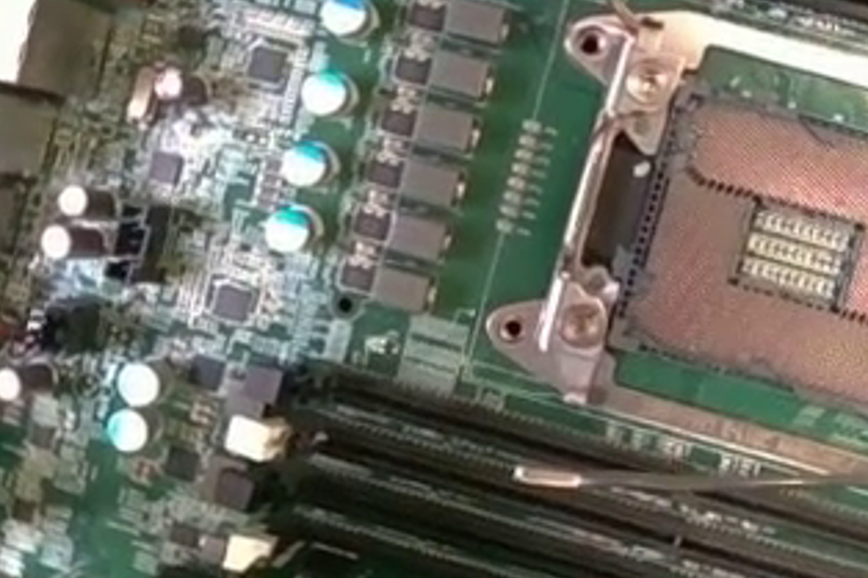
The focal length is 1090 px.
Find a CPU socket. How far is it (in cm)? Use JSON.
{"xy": [797, 286], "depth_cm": 20.4}
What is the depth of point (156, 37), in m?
0.211
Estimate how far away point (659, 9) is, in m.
0.205
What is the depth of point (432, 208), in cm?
20.9
